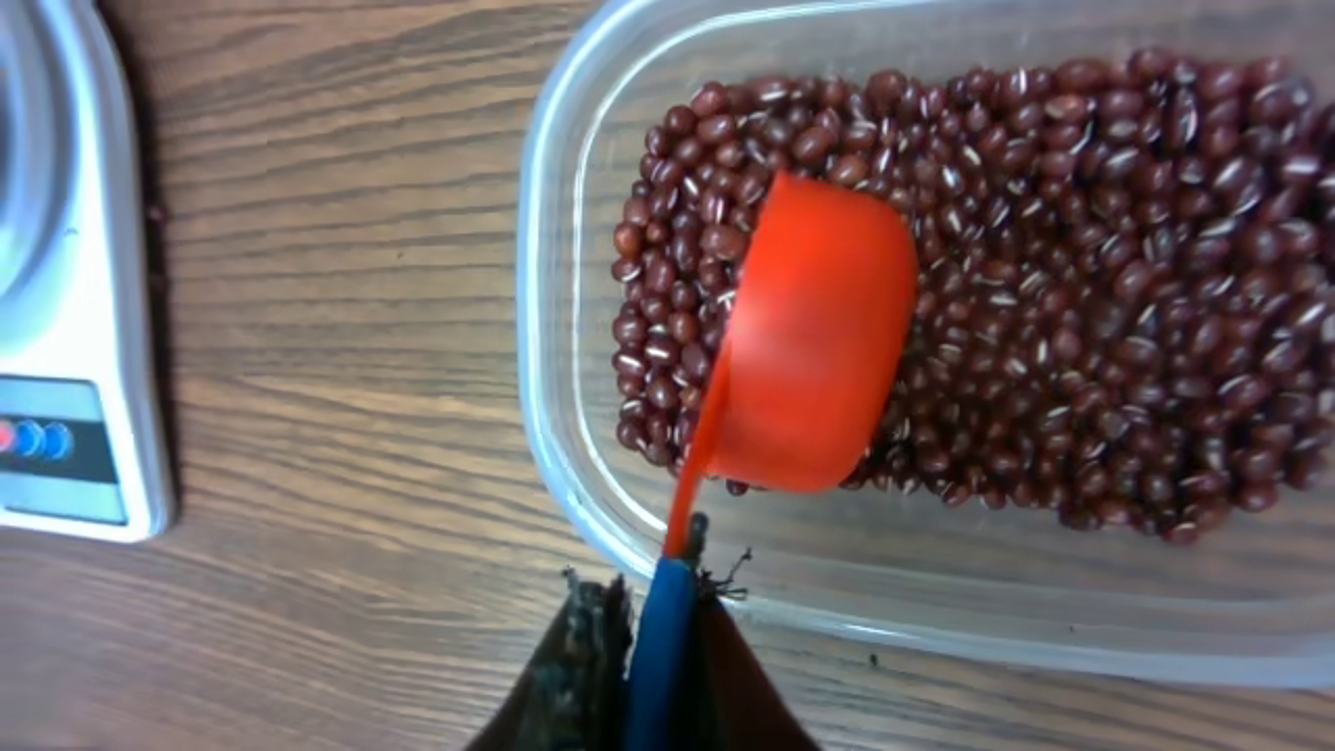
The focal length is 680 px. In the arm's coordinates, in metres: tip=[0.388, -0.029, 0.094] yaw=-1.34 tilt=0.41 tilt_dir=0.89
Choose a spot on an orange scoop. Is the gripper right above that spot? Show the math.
Orange scoop: at (812, 332)
Where the gripper would land: (756, 458)
Gap right in the picture: about 0.018 m
Gap up in the picture: about 0.039 m
Picture right, in the arm's axes = (cos(yaw), sin(yaw)) = (cos(-1.34), sin(-1.34)) = (0.229, -0.973)
Picture up, in the arm's axes = (-sin(yaw), cos(yaw)) = (0.973, 0.229)
Move = gap right * picture right + gap up * picture up = 0.018 * (0.229, -0.973) + 0.039 * (0.973, 0.229) = (0.042, -0.009) m
Target = tip + move = (0.388, -0.029) + (0.042, -0.009) = (0.430, -0.038) m
Distance to move = sqrt(0.042^2 + (-0.009)^2) = 0.043 m
Lined up (within 0.02 m)? 0.043 >= 0.02, so no
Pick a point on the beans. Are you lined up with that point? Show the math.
Beans: at (1085, 272)
Where the gripper would land: (756, 458)
Gap right in the picture: about 0.072 m
Gap up in the picture: about 0.051 m
Picture right, in the arm's axes = (cos(yaw), sin(yaw)) = (cos(-1.34), sin(-1.34)) = (0.229, -0.973)
Picture up, in the arm's axes = (-sin(yaw), cos(yaw)) = (0.973, 0.229)
Move = gap right * picture right + gap up * picture up = 0.072 * (0.229, -0.973) + 0.051 * (0.973, 0.229) = (0.066, -0.058) m
Target = tip + move = (0.388, -0.029) + (0.066, -0.058) = (0.454, -0.087) m
Distance to move = sqrt(0.066^2 + (-0.058)^2) = 0.088 m
Lined up (within 0.02 m)? 0.088 >= 0.02, so no
